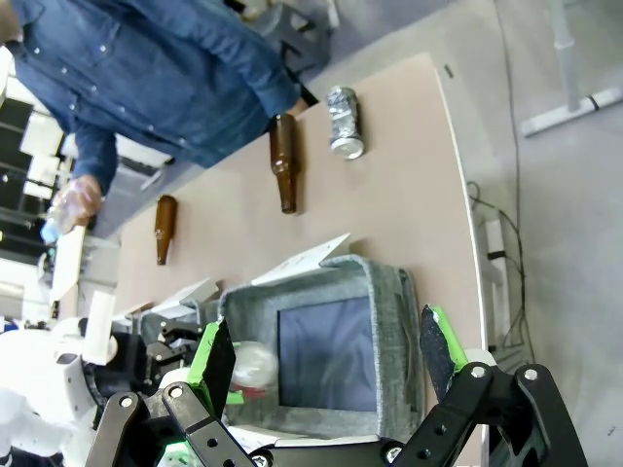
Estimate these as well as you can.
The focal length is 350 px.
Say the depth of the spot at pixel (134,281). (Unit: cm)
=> Along the camera's viewing axis, the spot at pixel (134,281) is 105.7 cm out.
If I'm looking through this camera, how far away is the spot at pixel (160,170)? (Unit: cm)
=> The spot at pixel (160,170) has a depth from the camera of 323.4 cm.
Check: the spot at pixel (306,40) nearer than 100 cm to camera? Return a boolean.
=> false
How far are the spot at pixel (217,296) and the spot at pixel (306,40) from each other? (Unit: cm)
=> The estimated distance from the spot at pixel (306,40) to the spot at pixel (217,296) is 178.4 cm.
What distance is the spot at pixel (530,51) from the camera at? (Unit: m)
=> The camera is separated from the spot at pixel (530,51) by 1.124 m.
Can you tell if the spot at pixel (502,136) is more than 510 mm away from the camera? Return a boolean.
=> true
